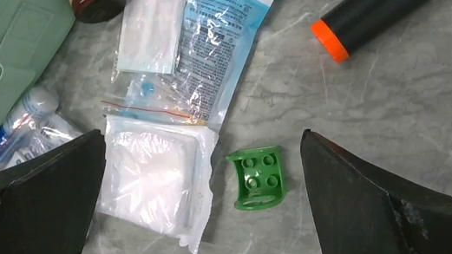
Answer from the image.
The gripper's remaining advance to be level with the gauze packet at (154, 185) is 4 centimeters.
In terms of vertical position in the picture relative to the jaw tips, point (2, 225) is further down.
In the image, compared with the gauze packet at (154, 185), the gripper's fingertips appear higher.
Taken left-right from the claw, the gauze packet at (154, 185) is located 5 centimeters to the left.
